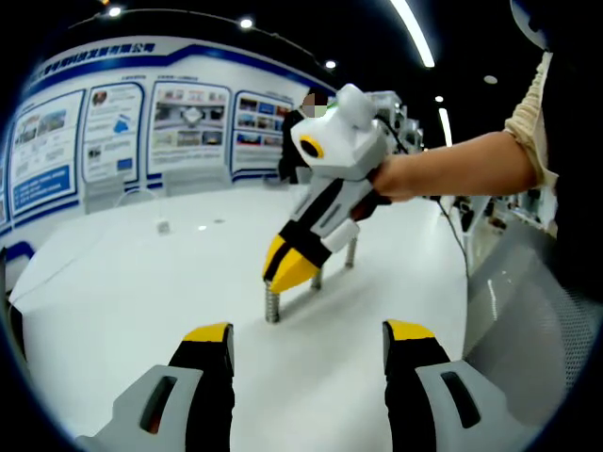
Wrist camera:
distance from point x=143, y=259 to point x=339, y=198?
A: 0.37 m B: 2.95 m C: 1.47 m D: 0.74 m
Answer:
A: 0.37 m
Depth reading at point x=223, y=105?
A: 11.23 m B: 3.39 m C: 1.86 m D: 6.17 m
Answer:
C: 1.86 m
how far is it point x=157, y=106 to point x=448, y=321
A: 0.51 m B: 2.43 m C: 5.29 m D: 1.12 m
Answer:
B: 2.43 m
Say how much deeper point x=157, y=106 sits than point x=339, y=198.
A: 0.53 m B: 2.42 m C: 0.25 m D: 1.13 m
Answer:
D: 1.13 m
Where along the depth axis is point x=448, y=321, counting from the camera?
A: 0.20 m B: 0.13 m
Answer:
A: 0.20 m
Distance of point x=417, y=121 from the lens?
A: 0.80 m B: 2.86 m C: 1.51 m
Answer:
B: 2.86 m
I'm trying to tell which is farther from the camera, point x=143, y=259 or point x=174, y=114.
A: point x=143, y=259 B: point x=174, y=114
Answer:
B: point x=174, y=114
How far is it from point x=417, y=121 over to point x=174, y=114?
A: 1.91 m B: 3.78 m
Answer:
B: 3.78 m
